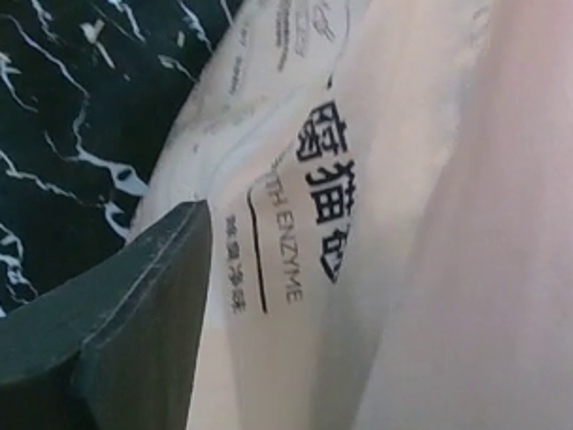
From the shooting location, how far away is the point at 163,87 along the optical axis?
330mm

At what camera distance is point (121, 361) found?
0.09m

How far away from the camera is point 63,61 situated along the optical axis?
31.6cm

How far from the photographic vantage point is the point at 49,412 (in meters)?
0.06

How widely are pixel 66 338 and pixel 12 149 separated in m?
0.24

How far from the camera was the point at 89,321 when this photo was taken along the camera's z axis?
0.291ft

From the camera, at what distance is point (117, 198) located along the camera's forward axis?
1.039 feet

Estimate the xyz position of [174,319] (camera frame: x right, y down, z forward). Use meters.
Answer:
(-0.017, 0.016, 0.115)

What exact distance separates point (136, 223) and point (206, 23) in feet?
0.33

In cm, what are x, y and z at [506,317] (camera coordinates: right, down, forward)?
(2.0, 0.9, 6.9)

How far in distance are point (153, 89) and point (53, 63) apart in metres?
0.04

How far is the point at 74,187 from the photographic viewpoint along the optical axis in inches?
12.25

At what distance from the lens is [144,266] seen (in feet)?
0.35

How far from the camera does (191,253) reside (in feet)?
0.41

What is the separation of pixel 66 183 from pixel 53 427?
257 mm

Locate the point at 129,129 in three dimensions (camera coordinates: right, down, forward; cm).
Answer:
(-6.9, -3.8, 32.2)
